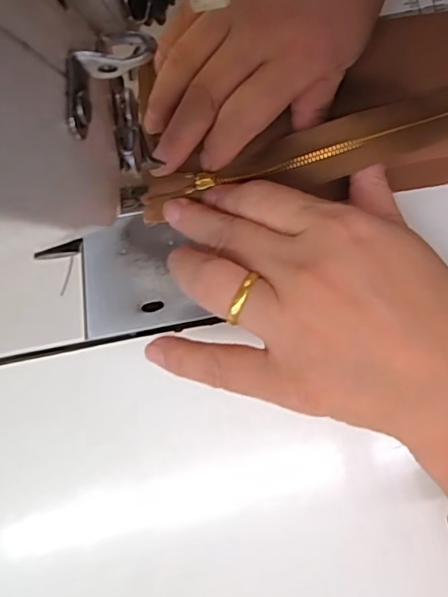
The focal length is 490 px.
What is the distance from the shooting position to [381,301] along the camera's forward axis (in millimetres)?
184

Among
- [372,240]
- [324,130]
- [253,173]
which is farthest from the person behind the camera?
[253,173]

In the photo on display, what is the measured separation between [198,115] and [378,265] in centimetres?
11.2

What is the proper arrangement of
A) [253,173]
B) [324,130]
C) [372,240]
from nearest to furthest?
[372,240] < [324,130] < [253,173]

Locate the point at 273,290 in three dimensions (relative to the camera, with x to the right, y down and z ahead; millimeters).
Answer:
(21, -5, 195)

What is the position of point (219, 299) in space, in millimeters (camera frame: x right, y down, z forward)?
(0, -2, 200)

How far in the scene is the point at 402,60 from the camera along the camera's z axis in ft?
0.753

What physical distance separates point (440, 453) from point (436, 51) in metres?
0.191

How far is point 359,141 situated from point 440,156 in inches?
1.91

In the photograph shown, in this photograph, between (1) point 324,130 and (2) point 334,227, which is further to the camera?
(1) point 324,130

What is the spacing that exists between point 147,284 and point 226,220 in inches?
2.47

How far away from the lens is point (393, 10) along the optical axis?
0.763 feet

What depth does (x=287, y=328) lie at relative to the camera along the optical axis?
192mm

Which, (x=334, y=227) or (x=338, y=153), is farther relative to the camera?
(x=338, y=153)

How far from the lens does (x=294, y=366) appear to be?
0.644 ft

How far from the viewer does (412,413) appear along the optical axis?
7.52 inches

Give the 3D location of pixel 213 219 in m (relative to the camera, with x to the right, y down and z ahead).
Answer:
(-0.003, -0.037, 0.226)

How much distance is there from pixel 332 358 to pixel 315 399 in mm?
17

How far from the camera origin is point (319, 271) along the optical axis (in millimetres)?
186

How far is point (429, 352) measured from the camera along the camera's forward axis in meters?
0.184

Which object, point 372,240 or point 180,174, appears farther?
point 180,174

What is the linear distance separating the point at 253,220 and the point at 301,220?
2.3 centimetres

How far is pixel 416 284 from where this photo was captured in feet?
0.611
